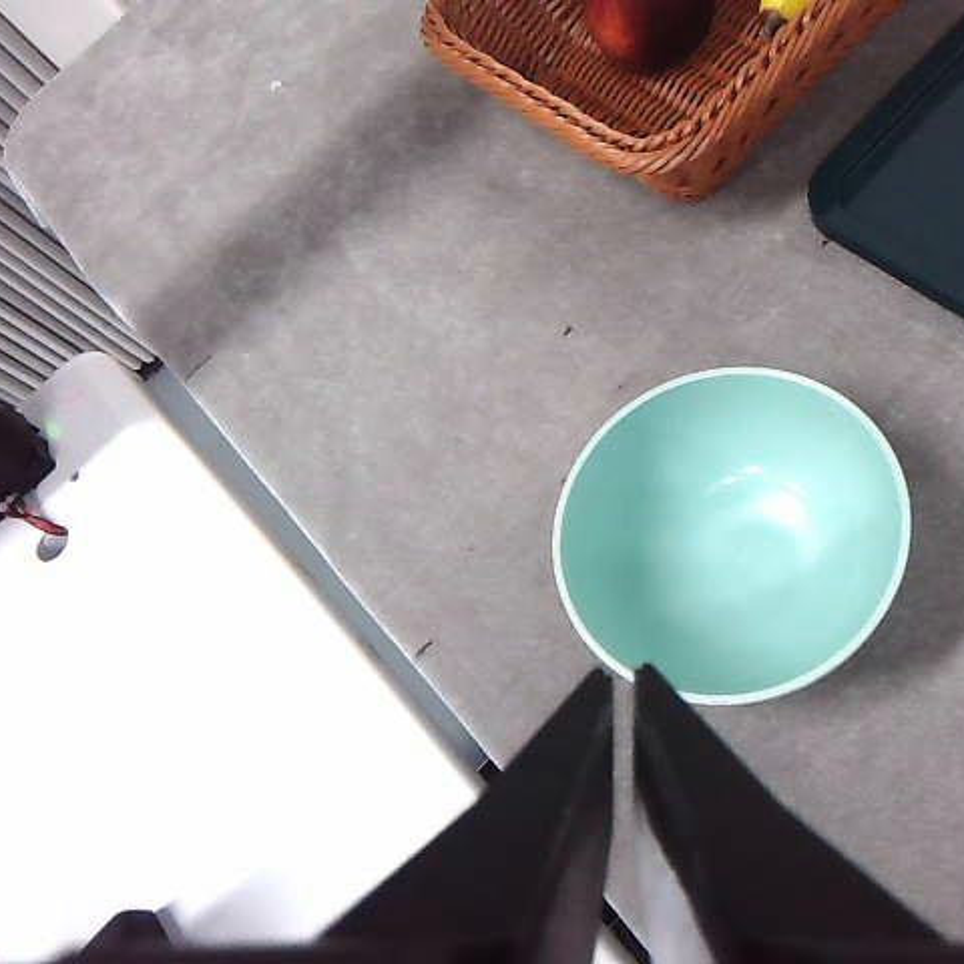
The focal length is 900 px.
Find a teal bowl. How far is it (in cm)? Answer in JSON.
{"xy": [734, 513], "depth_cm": 35.9}
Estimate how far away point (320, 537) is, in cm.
41.7
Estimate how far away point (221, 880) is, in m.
0.361
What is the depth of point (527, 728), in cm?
35.1
